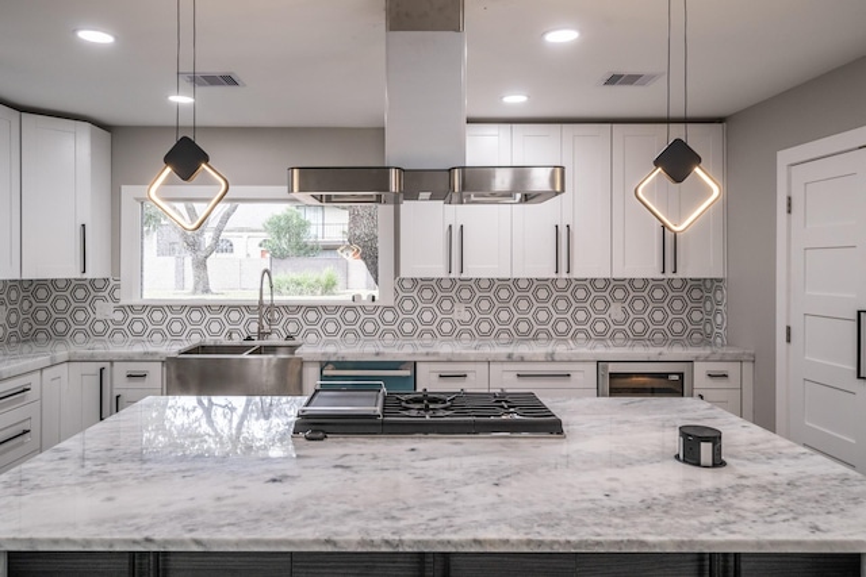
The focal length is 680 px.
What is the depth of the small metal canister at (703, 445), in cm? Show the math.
Endpoints: (678, 445), (722, 445)
Real span: about 11.7 cm
Span in pixels = 722 - 678 = 44 px
Depth = focal length * real span / span in pixels = 680 * 11.7 / 44 = 180.8 cm
